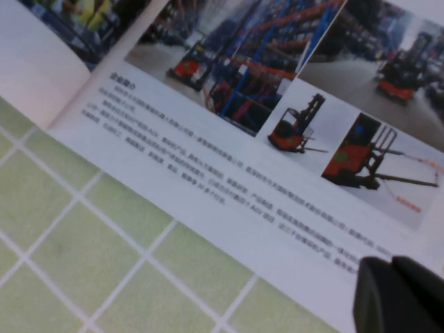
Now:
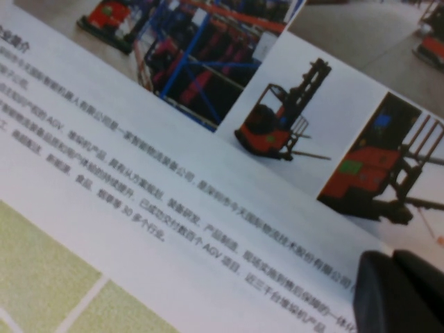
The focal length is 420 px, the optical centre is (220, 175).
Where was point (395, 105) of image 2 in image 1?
[365, 120]
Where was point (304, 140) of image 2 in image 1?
[311, 141]
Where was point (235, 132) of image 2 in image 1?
[268, 136]
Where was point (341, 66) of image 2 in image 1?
[331, 98]
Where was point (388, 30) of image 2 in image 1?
[358, 77]
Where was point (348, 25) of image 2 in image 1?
[334, 74]
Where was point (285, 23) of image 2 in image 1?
[296, 73]
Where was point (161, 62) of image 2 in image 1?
[220, 96]
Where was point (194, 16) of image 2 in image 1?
[239, 69]
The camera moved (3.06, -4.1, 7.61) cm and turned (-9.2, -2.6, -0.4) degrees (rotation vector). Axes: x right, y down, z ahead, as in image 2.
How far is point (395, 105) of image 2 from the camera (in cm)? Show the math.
Same point in image 1: (365, 120)
Lens distortion: small
Corrected for the turn = (365, 120) rotated by (9.2, 2.6, 0.4) degrees = (393, 49)
Shift in y = 49 - 105 = -56 px
Pixels from centre = 49 - 175 = -126 px
Depth = (focal length * move down - pixels from centre * move ahead) / shift = (420 * (-4.1) - (-126) * 7.61) / (-56) = (-1722 - (-958.86)) / (-56) = -763.14 / (-56) = 13.6 cm
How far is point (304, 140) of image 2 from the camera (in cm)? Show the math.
Same point in image 1: (311, 141)
Lens distortion: small
Corrected for the turn = (311, 141) rotated by (9.2, 2.6, 0.4) degrees = (334, 72)
Shift in y = 72 - 140 = -68 px
Pixels from centre = 72 - 175 = -103 px
Depth = (focal length * move down - pixels from centre * move ahead) / shift = (420 * (-4.1) - (-103) * 7.61) / (-68) = (-1722 - (-783.83)) / (-68) = -938.17 / (-68) = 13.8 cm
